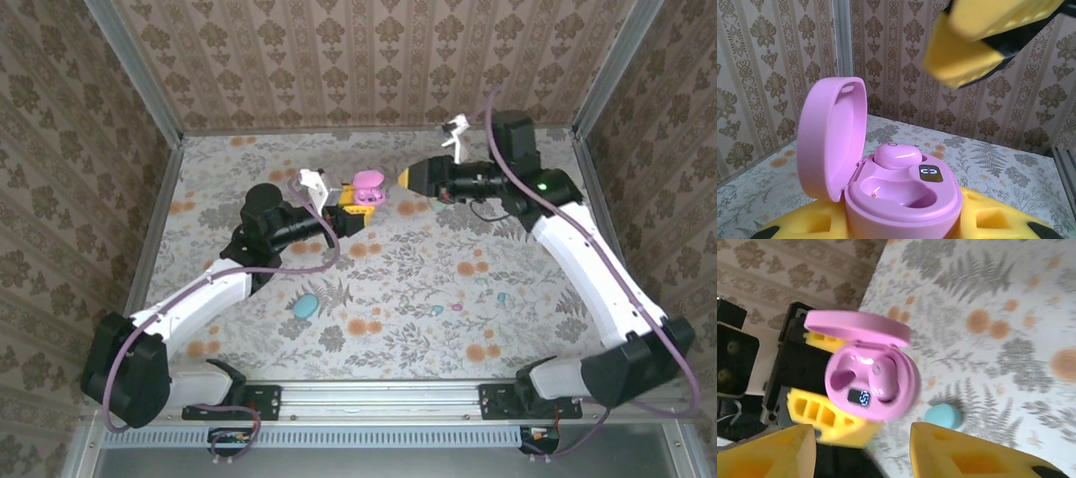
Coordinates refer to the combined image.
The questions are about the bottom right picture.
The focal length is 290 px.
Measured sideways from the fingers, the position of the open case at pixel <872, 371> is 0.6 centimetres to the right.
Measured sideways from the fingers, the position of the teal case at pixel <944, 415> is 13.2 centimetres to the right.
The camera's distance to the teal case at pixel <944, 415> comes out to 44.0 centimetres.
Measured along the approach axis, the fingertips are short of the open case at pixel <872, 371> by 5.4 centimetres.
